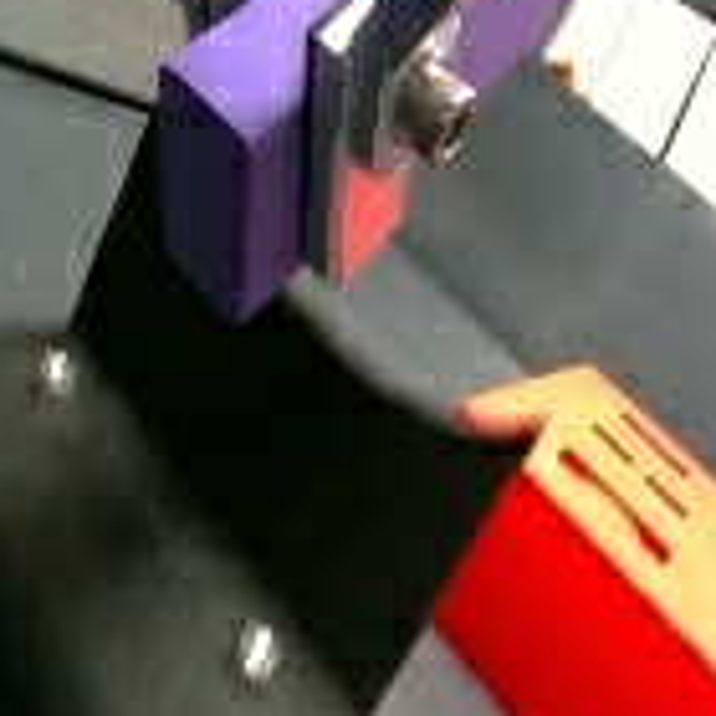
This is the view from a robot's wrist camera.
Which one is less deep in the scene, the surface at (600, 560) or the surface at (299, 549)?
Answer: The surface at (299, 549) is in front.
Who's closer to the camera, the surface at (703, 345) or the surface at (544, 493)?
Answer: It looks like the surface at (544, 493) is nearer.
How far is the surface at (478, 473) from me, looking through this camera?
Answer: Roughly 7.1 inches from the viewpoint.
